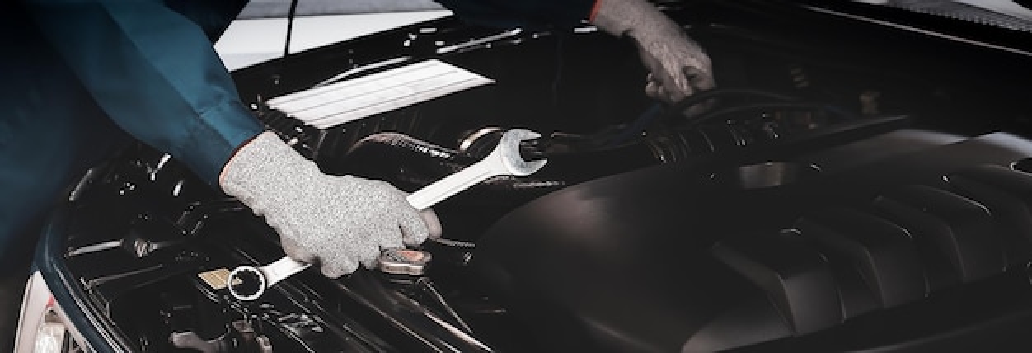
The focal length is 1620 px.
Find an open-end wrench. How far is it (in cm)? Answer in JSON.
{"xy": [421, 202], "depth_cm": 135.0}
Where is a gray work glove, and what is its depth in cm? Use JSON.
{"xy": [322, 208], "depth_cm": 127.4}
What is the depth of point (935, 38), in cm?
156.6
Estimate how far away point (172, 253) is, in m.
1.344
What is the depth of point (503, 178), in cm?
138.8
